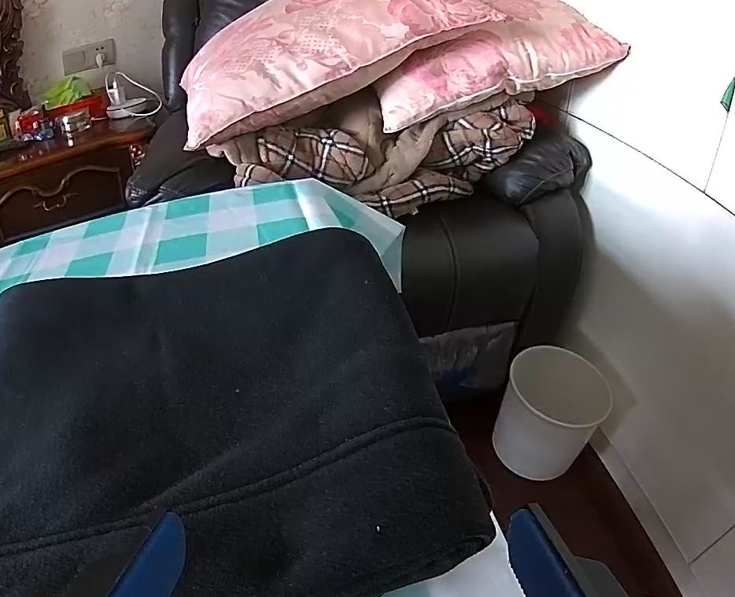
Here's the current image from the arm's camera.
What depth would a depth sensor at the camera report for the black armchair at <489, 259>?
Approximately 0.851 meters
